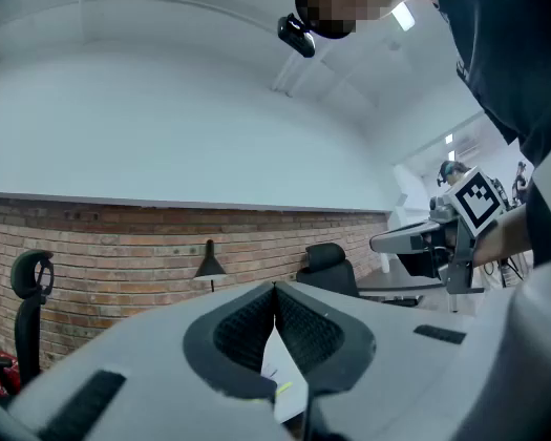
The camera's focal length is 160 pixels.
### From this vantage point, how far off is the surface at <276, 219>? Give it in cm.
112.0 cm

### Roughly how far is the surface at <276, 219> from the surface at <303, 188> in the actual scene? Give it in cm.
31.2 cm

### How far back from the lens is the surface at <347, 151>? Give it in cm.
176.4 cm

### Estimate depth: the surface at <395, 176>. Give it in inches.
78.9 in

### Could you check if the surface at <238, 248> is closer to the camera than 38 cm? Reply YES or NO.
NO

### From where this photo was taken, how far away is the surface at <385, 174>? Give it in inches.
83.0 in

